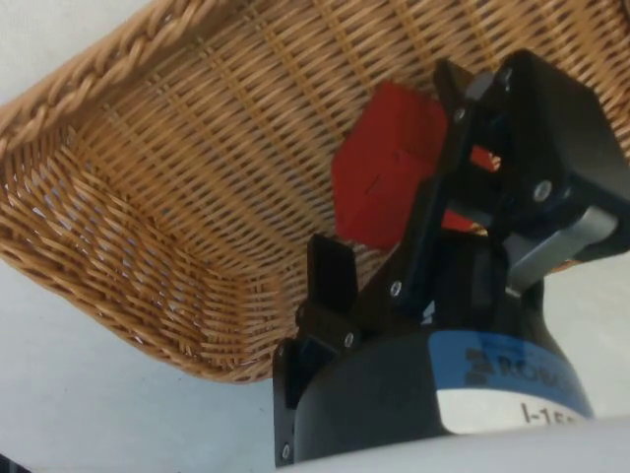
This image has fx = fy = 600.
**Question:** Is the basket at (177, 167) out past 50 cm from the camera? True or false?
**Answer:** False

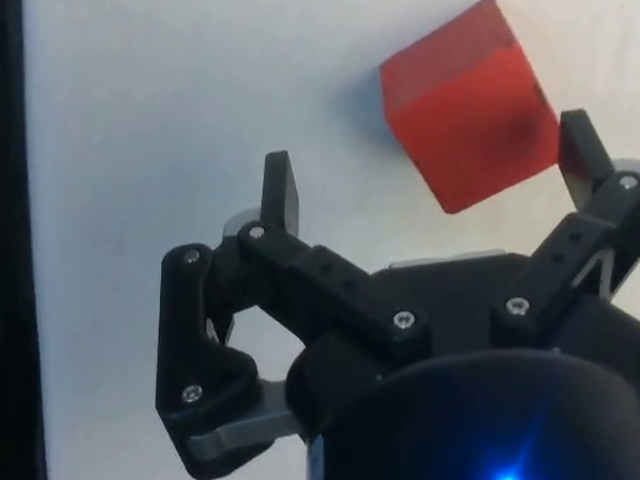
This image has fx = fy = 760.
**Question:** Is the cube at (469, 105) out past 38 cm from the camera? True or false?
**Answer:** False

